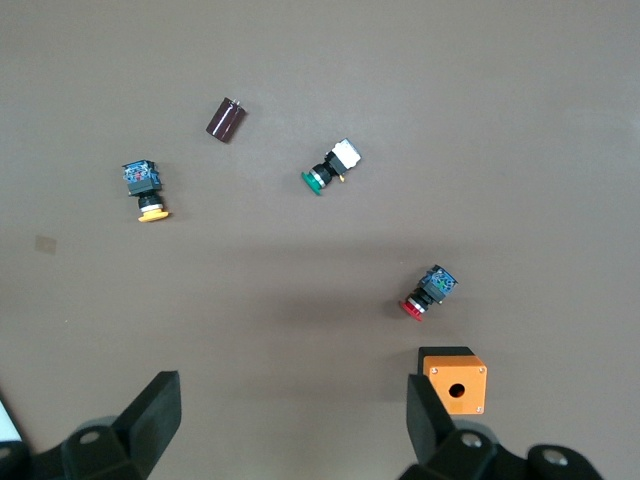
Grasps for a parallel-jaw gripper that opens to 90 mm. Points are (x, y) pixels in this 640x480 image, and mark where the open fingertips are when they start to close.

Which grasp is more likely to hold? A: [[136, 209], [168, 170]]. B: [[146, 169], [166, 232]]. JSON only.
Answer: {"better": "A", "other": "finger_hits_object"}

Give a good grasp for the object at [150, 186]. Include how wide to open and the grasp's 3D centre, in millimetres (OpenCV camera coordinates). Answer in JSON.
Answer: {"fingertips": [[135, 203], [168, 175]], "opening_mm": 62, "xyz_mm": [-235, -71, 531]}

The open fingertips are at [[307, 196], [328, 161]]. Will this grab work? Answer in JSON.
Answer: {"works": false, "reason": "finger_hits_object"}

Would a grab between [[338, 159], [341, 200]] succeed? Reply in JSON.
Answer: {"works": false, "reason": "finger_hits_object"}

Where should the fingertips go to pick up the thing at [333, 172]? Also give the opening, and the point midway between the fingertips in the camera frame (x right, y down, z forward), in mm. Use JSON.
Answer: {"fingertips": [[318, 151], [346, 186]], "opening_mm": 60, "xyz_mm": [14, -98, 526]}

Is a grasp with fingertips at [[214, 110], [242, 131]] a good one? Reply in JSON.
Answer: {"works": true}

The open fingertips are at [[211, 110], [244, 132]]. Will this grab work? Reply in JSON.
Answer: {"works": true}

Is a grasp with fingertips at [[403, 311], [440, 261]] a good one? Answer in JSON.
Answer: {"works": true}

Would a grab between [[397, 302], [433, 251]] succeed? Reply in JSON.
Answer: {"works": false, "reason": "slips"}

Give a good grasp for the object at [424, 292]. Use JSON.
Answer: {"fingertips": [[405, 272], [449, 306]]}

